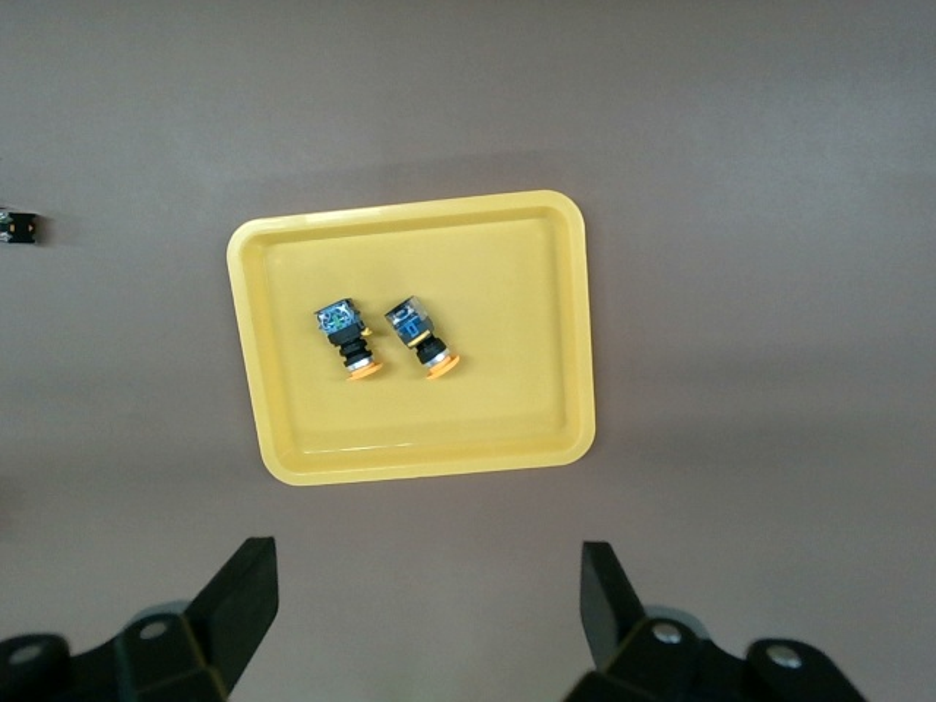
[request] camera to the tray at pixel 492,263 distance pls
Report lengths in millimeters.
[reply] 548 mm from the camera.
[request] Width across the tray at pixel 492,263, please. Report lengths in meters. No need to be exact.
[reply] I'd estimate 0.33 m.
